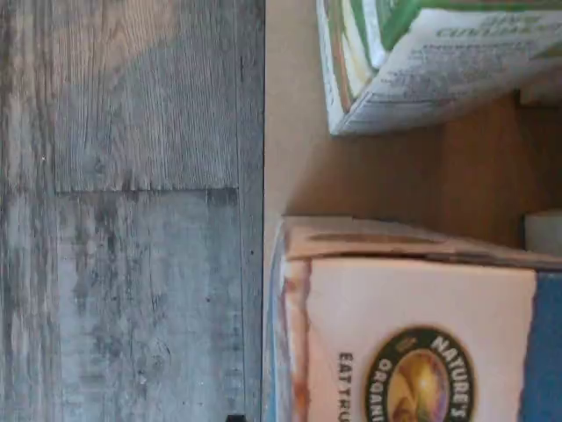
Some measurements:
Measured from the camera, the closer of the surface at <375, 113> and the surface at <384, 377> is the surface at <384, 377>.
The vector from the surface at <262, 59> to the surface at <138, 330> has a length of 215 mm.
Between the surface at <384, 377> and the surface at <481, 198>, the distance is 220 mm.
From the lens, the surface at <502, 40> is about 118 mm away.
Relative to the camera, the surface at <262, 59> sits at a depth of 379 mm.
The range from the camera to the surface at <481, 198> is 299 mm.
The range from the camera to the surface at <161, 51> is 381 mm.
